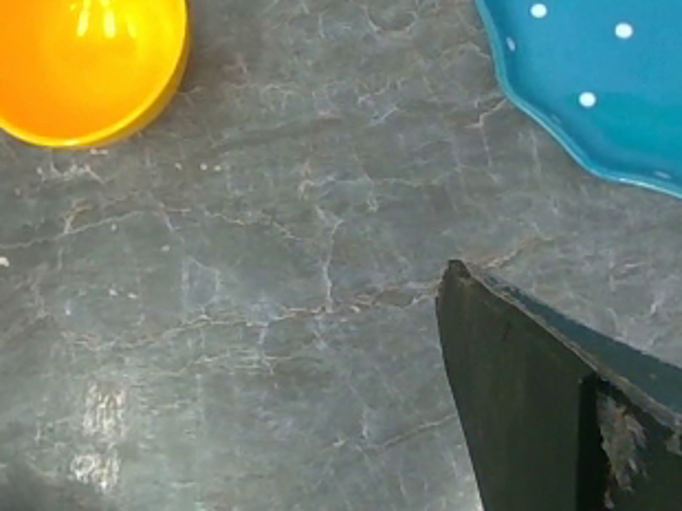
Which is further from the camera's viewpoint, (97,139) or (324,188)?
(324,188)

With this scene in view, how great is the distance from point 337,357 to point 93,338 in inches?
4.75

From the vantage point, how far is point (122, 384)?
1.364ft

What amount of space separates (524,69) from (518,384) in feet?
1.026

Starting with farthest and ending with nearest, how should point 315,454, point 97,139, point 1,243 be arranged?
point 1,243 > point 315,454 > point 97,139

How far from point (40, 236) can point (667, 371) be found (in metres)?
0.379

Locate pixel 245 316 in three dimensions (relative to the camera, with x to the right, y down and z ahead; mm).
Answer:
(-46, 29, 415)

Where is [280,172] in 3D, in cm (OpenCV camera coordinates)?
(-3.0, -4.1, 42.4)

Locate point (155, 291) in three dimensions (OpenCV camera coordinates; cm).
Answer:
(-9.2, 1.8, 42.1)

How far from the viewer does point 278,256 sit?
418 millimetres

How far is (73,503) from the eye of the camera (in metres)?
0.409

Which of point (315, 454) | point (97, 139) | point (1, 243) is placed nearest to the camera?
point (97, 139)

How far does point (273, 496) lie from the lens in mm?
402

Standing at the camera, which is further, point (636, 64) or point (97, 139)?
point (636, 64)

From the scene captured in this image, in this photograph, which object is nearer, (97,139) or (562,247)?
(97,139)

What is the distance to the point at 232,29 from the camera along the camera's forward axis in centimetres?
43.8

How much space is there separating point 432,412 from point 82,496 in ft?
0.554

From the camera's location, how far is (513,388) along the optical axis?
0.123 meters

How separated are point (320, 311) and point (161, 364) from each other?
8.1 centimetres

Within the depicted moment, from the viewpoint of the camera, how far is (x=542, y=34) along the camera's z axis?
412 mm

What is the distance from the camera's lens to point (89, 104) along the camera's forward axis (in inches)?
16.25

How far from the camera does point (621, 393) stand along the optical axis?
9.5cm

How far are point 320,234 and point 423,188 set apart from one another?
53 mm
